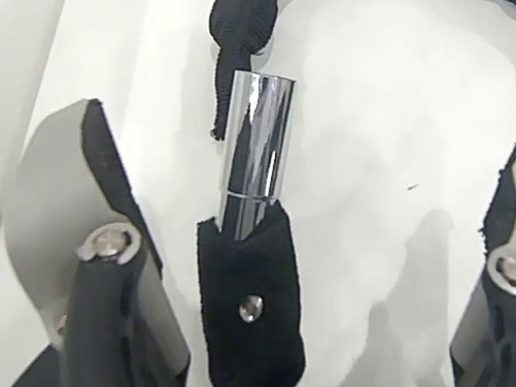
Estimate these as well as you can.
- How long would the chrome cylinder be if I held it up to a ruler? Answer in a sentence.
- It's 1.8 inches long.
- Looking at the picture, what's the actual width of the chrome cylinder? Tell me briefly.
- Something like 0.6 inches.
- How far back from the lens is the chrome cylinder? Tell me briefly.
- Approximately 5.2 inches.
